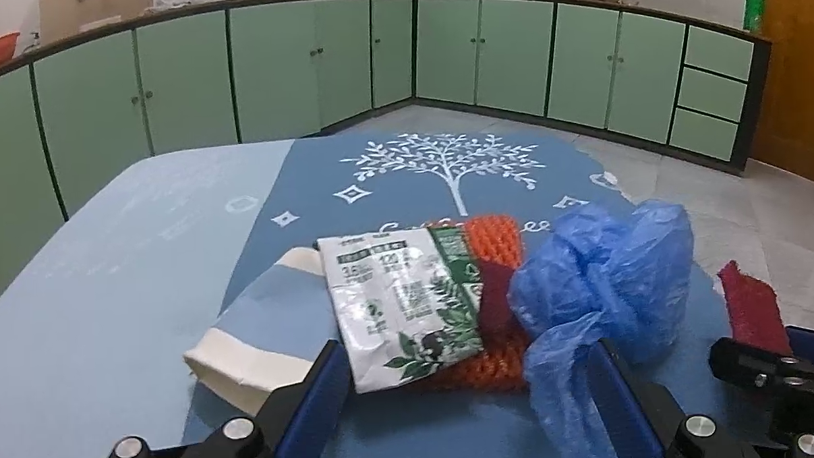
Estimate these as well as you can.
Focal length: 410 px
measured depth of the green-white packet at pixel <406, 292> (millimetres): 174
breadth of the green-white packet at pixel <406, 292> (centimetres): 6.4
